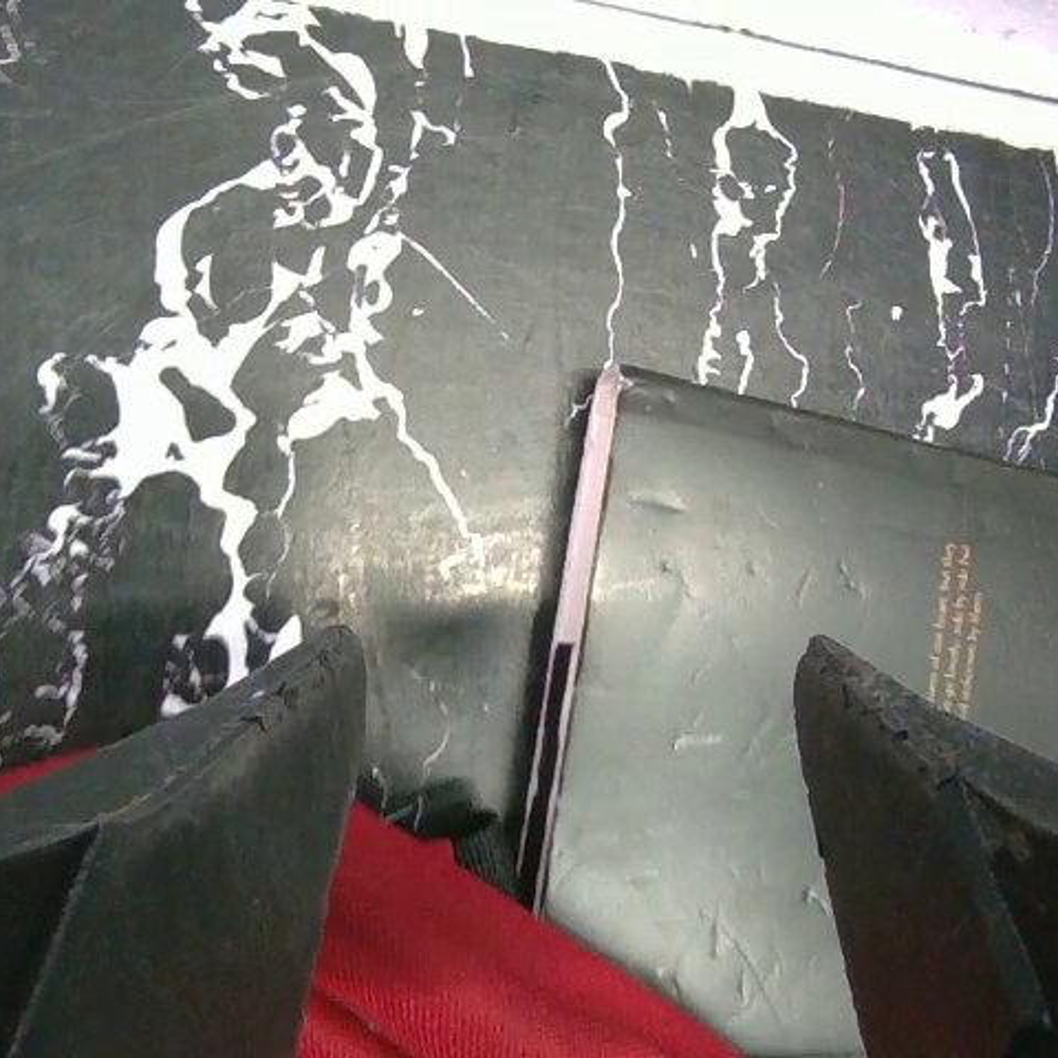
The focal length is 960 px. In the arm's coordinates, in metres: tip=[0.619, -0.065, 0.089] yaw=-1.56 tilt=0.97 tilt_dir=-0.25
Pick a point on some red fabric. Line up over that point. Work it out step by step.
Red fabric: pixel (417, 948)
Going straight down, the gripper lands at: (471, 629)
Gap right in the image ≈ -0.022 m
Gap up in the image ≈ -0.049 m
Image right, in the arm's axes = (cos(yaw), sin(yaw)) = (cos(-1.56), sin(-1.56)) = (0.011, -1.000)
Image up, in the arm's axes = (-sin(yaw), cos(yaw)) = (1.000, 0.011)
Move = gap right × image right + gap up × image up = -0.022 × (0.011, -1.000) + (-0.049) × (1.000, 0.011) = (-0.049, 0.021) m
Goal = tip + move = (0.619, -0.065) + (-0.049, 0.021) = (0.570, -0.044) m
Distance to move = √((-0.049)² + 0.021²) = 0.053 m
Lined up before moving (within 0.02 m)? 0.053 ≥ 0.02, so no
